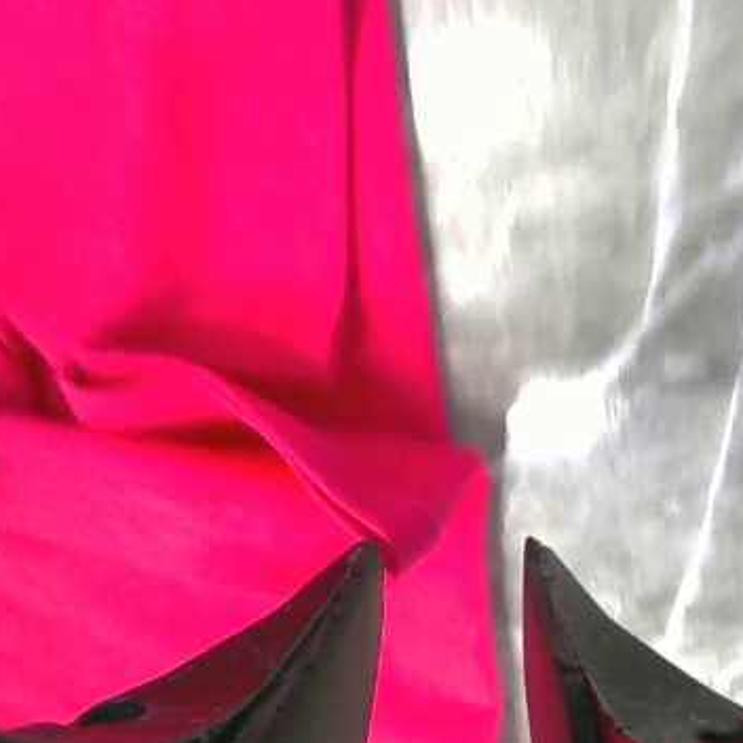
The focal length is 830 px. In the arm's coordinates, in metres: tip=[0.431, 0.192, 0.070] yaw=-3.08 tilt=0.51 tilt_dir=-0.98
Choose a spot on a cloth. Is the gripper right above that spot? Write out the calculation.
Cloth: at (112, 359)
Spot straight below the gripper: (520, 447)
Gap right in the picture ~ -0.095 m
Gap up in the picture ~ 0.020 m
Picture right, in the arm's axes = (cos(yaw), sin(yaw)) = (cos(-3.08), sin(-3.08)) = (-0.998, -0.062)
Picture up, in the arm's axes = (-sin(yaw), cos(yaw)) = (0.062, -0.998)
Move = gap right * picture right + gap up * picture up = -0.095 * (-0.998, -0.062) + 0.020 * (0.062, -0.998) = (0.096, -0.014) m
Goal = tip + move = (0.431, 0.192) + (0.096, -0.014) = (0.527, 0.178) m
Distance to move = sqrt(0.096**2 + (-0.014)**2) = 0.097 m
Lined up (within 0.02 m)? 0.097 >= 0.02, so no
